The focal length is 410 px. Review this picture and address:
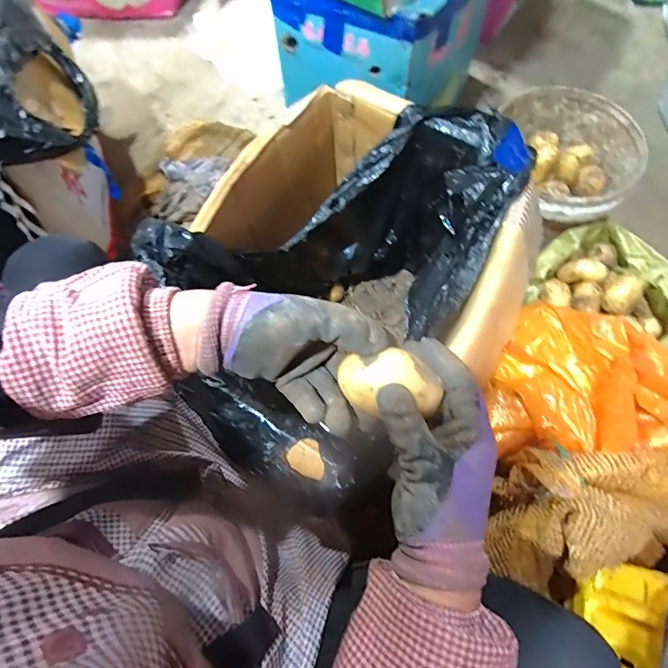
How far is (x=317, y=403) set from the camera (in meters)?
0.302

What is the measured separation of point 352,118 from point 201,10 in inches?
37.90

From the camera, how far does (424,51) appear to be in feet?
2.299

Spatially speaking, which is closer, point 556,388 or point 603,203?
point 556,388

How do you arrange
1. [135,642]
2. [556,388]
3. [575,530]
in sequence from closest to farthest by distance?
1. [135,642]
2. [575,530]
3. [556,388]

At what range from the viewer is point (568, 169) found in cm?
75.3

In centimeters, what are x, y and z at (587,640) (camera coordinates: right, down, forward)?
(19.7, 23.9, 31.8)

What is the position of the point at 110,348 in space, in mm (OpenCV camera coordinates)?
(-139, 9, 253)

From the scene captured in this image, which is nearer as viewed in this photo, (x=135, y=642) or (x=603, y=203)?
(x=135, y=642)

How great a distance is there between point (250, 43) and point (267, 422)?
1347 mm

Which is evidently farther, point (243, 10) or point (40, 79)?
point (243, 10)

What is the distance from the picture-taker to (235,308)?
270 mm

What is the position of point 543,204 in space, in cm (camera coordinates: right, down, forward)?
(33.3, -20.6, 65.0)

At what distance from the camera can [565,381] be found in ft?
1.698

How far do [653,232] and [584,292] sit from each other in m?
0.454

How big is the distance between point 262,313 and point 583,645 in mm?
350

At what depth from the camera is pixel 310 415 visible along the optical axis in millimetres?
298

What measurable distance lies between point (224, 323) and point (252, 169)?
37.7 centimetres

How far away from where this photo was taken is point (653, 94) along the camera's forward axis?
103.0 centimetres

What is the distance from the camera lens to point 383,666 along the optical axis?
0.789 feet

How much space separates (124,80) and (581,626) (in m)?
1.475

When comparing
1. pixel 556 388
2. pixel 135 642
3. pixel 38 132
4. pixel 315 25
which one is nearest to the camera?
pixel 135 642

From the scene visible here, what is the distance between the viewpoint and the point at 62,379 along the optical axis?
25.8 cm
